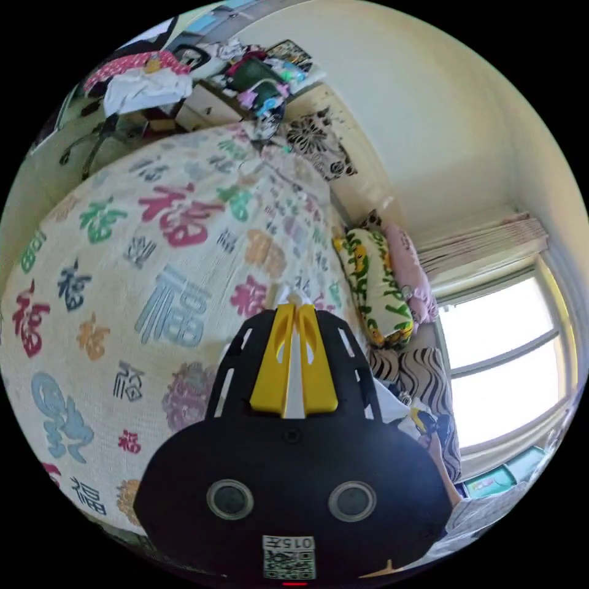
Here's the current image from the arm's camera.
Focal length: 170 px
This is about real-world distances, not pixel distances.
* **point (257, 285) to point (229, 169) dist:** 42.1 cm
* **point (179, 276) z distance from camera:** 27.9 cm
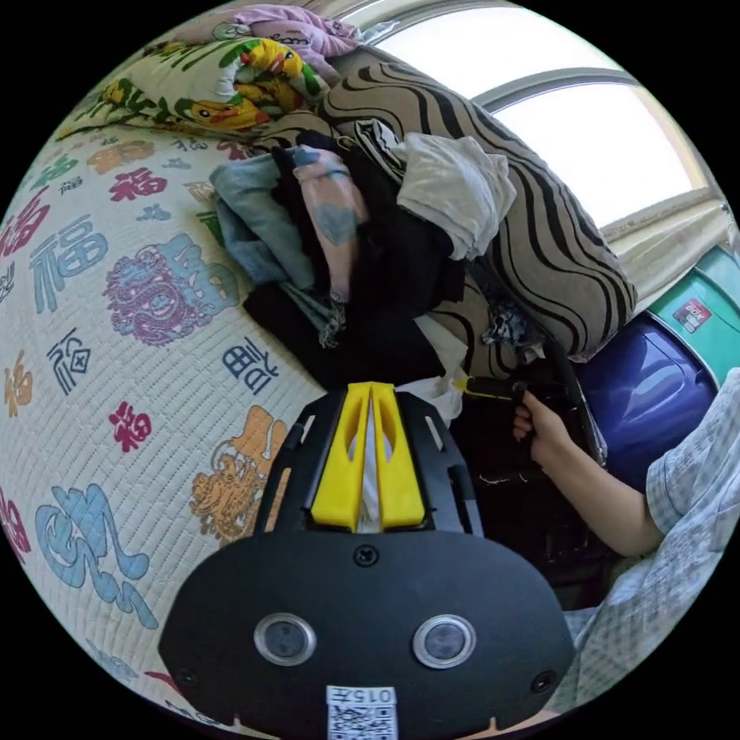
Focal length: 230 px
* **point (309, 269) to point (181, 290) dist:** 18.6 cm
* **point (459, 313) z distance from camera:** 53.0 cm
